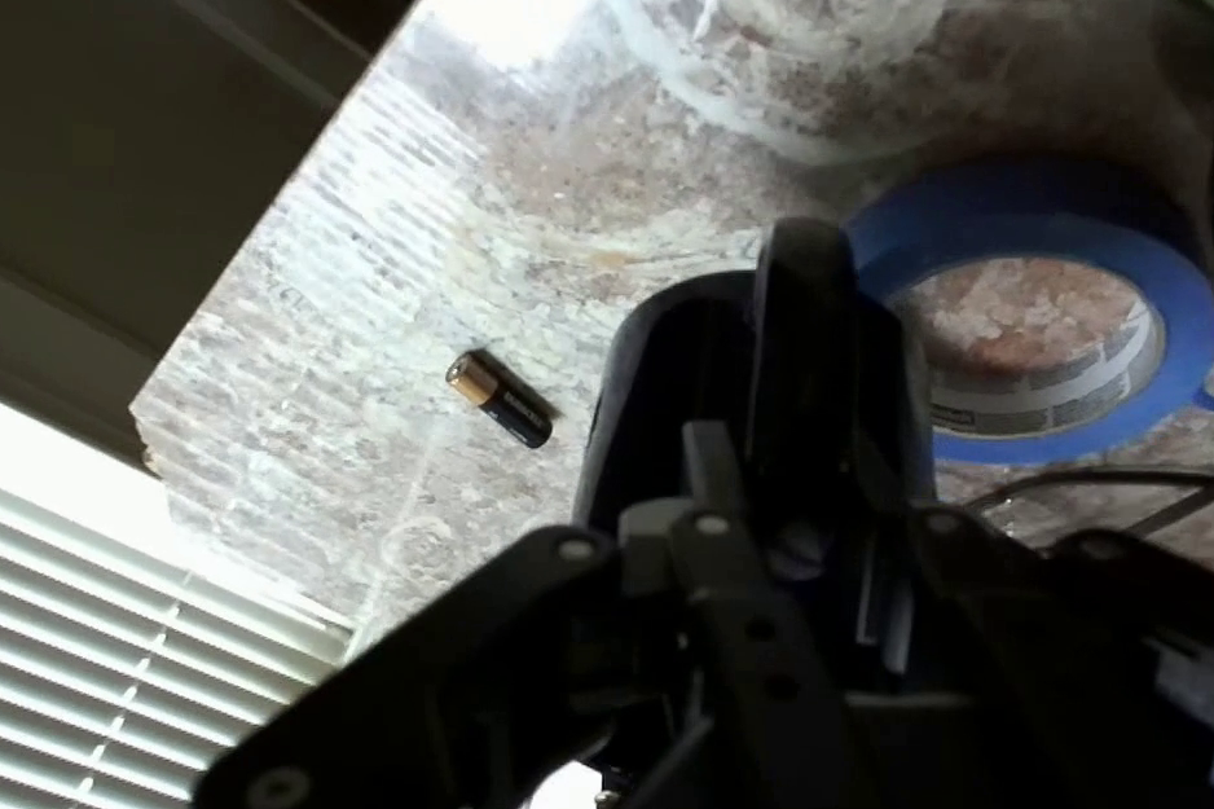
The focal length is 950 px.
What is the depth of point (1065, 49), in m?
0.229
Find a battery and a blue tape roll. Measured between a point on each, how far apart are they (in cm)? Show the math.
Battery: pixel (501, 401), depth: about 37.1 cm
Blue tape roll: pixel (1187, 312), depth: about 25.0 cm
Offset across the image: about 19.4 cm
Depth offset = 37.1 - 25.0 = 12.1 cm
Straight-line distance = sqrt(offset across the image^2 + depth offset^2) = sqrt(19.4^2 + 12.1^2) = 22.9 cm
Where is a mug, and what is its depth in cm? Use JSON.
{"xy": [629, 417], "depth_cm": 21.3}
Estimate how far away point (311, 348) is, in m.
0.391
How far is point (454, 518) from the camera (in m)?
0.476
